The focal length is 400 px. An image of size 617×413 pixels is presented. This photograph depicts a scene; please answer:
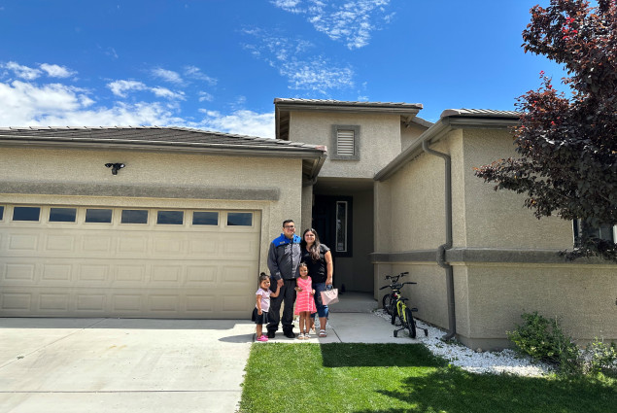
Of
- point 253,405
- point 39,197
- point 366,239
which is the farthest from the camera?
point 366,239

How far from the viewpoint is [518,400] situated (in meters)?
4.08

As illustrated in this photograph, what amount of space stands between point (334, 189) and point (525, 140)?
26.6 feet

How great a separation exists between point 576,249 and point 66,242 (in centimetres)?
884

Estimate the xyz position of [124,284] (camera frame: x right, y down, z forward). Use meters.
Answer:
(-3.57, 1.51, 7.74)

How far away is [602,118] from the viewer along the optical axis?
4.14 m

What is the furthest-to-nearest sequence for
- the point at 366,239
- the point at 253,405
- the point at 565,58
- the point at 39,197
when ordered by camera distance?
the point at 366,239 → the point at 39,197 → the point at 565,58 → the point at 253,405

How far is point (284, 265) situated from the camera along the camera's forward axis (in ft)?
21.5

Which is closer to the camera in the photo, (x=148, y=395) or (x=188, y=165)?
(x=148, y=395)

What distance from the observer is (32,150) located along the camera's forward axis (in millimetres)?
7805

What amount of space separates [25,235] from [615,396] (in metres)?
9.55

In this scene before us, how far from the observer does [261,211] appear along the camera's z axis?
315 inches

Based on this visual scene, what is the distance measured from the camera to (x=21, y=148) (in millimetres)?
7742

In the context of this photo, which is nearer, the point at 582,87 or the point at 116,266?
the point at 582,87

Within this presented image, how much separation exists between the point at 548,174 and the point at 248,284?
5.45 m

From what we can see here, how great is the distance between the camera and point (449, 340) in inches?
243

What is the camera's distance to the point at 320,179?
36.4ft

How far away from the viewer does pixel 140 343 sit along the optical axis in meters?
5.86

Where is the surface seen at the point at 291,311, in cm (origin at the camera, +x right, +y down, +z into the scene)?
(-27, 171, 650)

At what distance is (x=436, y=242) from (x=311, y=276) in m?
2.33

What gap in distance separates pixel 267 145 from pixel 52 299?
16.7 feet

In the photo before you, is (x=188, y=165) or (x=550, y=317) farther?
(x=188, y=165)

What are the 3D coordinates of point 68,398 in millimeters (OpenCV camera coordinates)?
(-2343, 1878, 3885)
